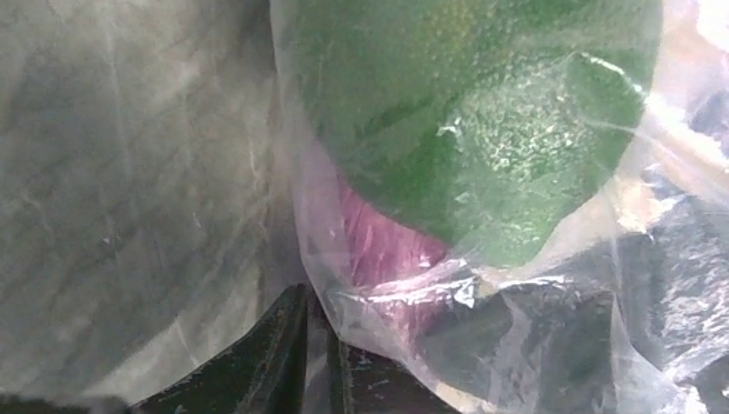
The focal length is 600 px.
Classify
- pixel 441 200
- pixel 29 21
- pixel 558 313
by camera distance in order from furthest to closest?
pixel 558 313, pixel 441 200, pixel 29 21

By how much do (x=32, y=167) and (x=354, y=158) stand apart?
6.4 cm

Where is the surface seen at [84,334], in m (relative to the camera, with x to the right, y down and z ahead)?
(-0.062, 0.028, 0.127)

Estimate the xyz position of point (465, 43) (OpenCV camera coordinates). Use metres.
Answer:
(0.020, -0.032, 0.118)

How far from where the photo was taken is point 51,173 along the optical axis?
0.11m

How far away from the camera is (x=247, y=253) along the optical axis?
15.8 cm

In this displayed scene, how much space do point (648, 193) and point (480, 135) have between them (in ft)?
0.18

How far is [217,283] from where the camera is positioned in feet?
0.50

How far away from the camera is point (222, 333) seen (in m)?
0.16

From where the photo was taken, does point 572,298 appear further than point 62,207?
Yes

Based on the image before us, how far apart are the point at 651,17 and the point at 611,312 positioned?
68 mm

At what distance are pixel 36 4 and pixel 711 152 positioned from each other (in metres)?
0.15

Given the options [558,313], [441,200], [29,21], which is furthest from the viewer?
[558,313]

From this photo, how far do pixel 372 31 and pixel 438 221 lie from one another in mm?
41

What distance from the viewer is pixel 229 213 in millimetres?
149

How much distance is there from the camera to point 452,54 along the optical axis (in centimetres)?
11.9

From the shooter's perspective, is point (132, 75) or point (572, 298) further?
point (572, 298)

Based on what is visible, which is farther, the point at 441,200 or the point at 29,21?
the point at 441,200

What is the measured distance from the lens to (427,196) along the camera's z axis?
0.12 m

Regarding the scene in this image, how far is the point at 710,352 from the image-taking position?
0.480ft

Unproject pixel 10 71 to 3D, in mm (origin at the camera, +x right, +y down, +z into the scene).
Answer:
(-62, -24, 102)

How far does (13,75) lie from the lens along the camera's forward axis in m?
0.10

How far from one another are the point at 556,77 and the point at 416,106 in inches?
1.08
